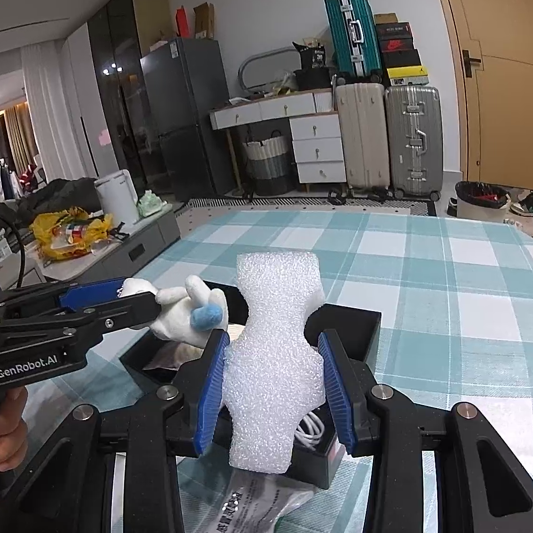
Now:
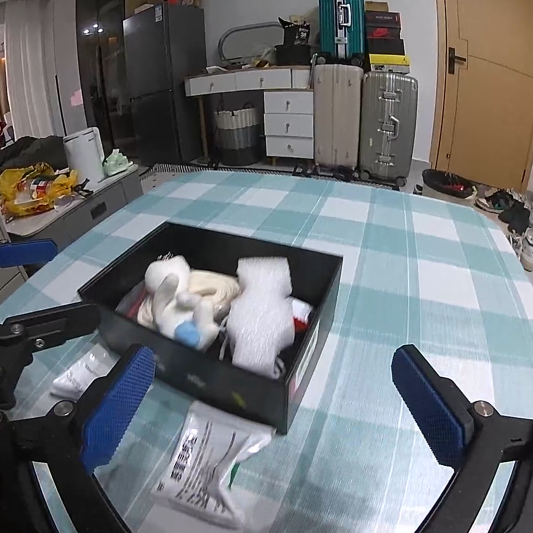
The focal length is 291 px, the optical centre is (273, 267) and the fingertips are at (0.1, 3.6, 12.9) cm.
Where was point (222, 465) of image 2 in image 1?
[266, 519]
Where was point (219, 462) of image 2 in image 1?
[263, 516]
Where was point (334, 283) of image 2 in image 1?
[375, 338]
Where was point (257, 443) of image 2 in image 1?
[300, 499]
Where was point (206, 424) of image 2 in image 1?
[250, 482]
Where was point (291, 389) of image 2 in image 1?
[332, 453]
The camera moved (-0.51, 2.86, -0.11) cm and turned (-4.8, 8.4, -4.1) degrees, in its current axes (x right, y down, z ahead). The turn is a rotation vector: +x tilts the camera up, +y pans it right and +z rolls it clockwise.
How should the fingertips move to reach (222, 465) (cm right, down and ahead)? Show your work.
Same point in image 1: (266, 519)
Lens distortion: too large to triangulate
Estimated depth ≈ 14.4 cm
Right of the camera ≈ -3.1 cm
Down from the camera ≈ 11.9 cm
Offset = (right, down, depth) - fingertips = (-3.1, 11.9, 14.4) - (0.1, 3.6, 12.9) = (-3.2, 8.3, 1.5) cm
Between the fingers? no
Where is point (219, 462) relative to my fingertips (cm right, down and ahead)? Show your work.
Same point in image 1: (263, 516)
Lens distortion: too large to triangulate
Estimated depth ≈ 14.9 cm
Right of the camera ≈ -3.4 cm
Down from the camera ≈ 12.1 cm
Offset = (right, down, depth) - fingertips = (-3.4, 12.1, 14.9) - (0.1, 3.6, 12.9) = (-3.5, 8.5, 2.0) cm
Between the fingers? no
